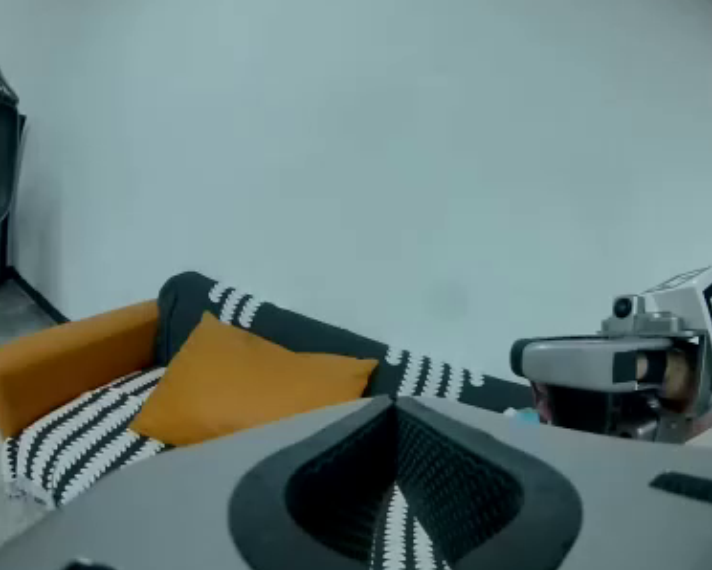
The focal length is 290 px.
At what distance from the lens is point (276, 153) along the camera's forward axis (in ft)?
2.79

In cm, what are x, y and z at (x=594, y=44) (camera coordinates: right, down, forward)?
(82.4, -84.0, 60.8)

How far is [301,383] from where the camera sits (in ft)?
2.23

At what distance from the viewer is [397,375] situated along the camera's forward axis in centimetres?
81.3

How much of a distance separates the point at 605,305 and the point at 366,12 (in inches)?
50.65

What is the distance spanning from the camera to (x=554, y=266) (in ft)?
2.56

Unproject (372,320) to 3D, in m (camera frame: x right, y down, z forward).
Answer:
(0.049, 0.110, 0.888)

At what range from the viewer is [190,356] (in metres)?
0.68

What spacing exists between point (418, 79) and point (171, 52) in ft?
3.23

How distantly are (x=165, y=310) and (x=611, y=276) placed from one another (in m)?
1.47

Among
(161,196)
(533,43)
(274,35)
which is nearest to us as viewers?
(533,43)

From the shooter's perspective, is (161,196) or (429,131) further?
(161,196)

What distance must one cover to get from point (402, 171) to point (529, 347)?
74.6 cm

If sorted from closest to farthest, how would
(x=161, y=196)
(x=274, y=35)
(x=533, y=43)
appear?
(x=533, y=43), (x=274, y=35), (x=161, y=196)

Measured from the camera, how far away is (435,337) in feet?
2.85

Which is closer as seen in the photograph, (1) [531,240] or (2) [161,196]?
(1) [531,240]

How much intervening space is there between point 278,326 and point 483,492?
84.6 centimetres

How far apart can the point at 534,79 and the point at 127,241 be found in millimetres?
1588

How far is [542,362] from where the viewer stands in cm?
15.4

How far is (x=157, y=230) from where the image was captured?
0.96 metres

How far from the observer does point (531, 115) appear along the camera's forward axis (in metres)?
0.71

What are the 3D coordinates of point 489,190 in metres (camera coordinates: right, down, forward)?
(0.396, -0.282, 0.775)

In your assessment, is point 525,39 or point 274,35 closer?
point 525,39
